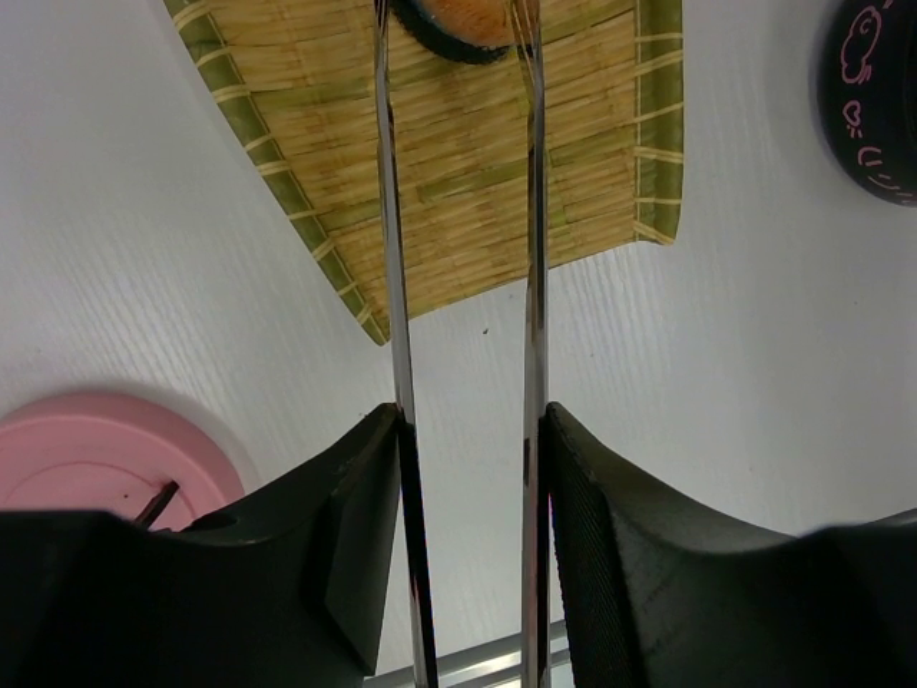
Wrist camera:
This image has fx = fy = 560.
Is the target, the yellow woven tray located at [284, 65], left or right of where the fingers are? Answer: Left
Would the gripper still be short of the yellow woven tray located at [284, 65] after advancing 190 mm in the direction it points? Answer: No
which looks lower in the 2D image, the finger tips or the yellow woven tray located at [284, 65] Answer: The finger tips
